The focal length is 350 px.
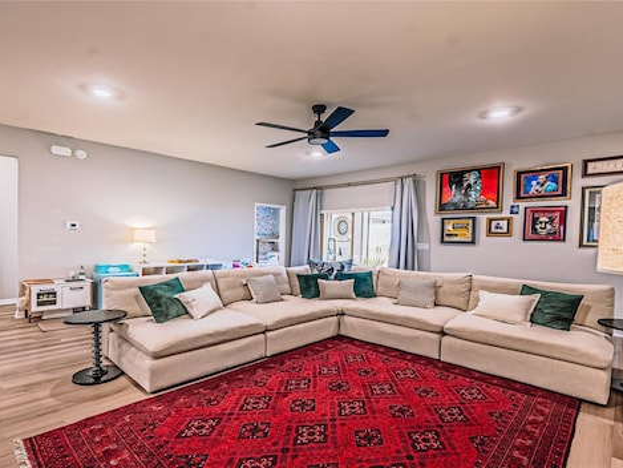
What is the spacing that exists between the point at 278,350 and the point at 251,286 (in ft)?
2.96

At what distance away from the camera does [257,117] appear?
395 centimetres

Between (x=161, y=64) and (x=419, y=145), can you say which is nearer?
(x=161, y=64)

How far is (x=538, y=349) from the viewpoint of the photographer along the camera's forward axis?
10.5 feet

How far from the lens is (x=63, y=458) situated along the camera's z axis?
71.6 inches

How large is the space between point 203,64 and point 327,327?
310 centimetres

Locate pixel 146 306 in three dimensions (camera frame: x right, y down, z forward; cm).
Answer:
(-165, 72, 329)

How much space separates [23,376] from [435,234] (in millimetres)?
5887

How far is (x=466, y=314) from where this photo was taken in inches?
156

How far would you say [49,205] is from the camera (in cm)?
459

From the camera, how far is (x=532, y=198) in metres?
5.35

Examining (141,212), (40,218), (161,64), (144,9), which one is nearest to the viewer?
(144,9)

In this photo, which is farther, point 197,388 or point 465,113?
point 465,113

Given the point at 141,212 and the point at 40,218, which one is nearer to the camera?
the point at 40,218

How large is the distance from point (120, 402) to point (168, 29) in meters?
2.70

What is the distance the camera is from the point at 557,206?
203 inches

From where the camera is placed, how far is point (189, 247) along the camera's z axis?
6.26 metres

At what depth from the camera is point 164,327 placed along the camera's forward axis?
2946 mm

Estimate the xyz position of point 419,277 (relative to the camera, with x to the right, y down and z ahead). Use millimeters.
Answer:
(1338, 552, 4626)

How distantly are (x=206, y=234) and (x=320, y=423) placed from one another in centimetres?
485

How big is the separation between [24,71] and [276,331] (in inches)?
131

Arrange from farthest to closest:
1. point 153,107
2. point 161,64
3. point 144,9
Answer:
point 153,107, point 161,64, point 144,9

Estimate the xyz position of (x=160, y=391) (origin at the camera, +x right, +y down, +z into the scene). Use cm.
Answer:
(-123, 126, 266)
